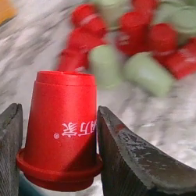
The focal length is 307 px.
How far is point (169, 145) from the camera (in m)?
0.284
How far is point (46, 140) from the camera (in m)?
0.114
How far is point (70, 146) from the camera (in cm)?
11.3
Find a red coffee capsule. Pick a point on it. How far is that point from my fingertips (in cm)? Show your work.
Where the fingertips would meet: at (52, 112), depth ~ 15.0 cm
Red coffee capsule: at (62, 136), depth ~ 11.3 cm
Ahead = object depth - fingertip depth = 11.3 - 15.0 = -3.7 cm
Right of the fingertips ~ 0.5 cm
Down from the fingertips ~ 0.5 cm
Straight-line distance = sqrt(ahead**2 + right**2 + down**2) = sqrt((-3.7)**2 + 0.5**2 + 0.5**2) = 3.8 cm
